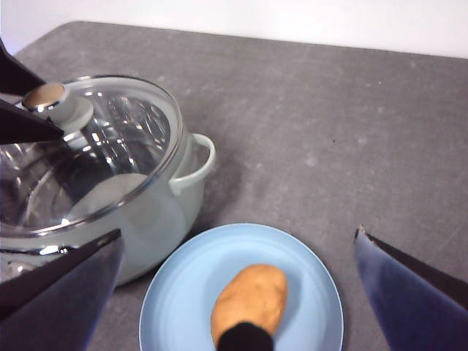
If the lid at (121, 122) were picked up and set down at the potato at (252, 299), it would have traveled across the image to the right.
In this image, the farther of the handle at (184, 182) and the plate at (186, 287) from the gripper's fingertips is the plate.
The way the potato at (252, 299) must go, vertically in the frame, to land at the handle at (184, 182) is up.
